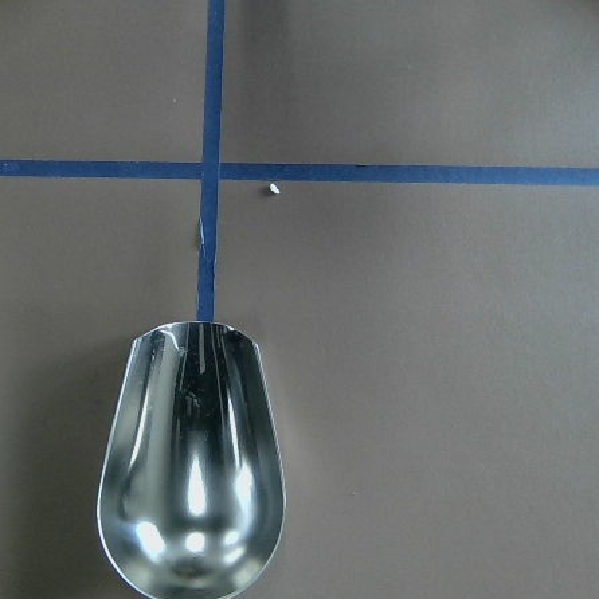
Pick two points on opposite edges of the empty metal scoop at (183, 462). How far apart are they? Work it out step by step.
True size ≈ 9.5 cm
Edge pixels: (106, 453), (283, 475)
Apparent size = √((283 - 106)² + (475 - 453)²) = 178 px
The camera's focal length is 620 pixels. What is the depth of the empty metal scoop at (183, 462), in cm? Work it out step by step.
Depth = focal length × true size / apparent size = 620 × 9.5 / 178 = 33.1 cm
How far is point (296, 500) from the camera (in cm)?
35.8
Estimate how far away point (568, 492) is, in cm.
35.1
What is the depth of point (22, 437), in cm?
36.8
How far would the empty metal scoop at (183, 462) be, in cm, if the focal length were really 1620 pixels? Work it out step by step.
Depth = focal length × true size / apparent size = 1620 × 9.5 / 178 = 86.5 cm
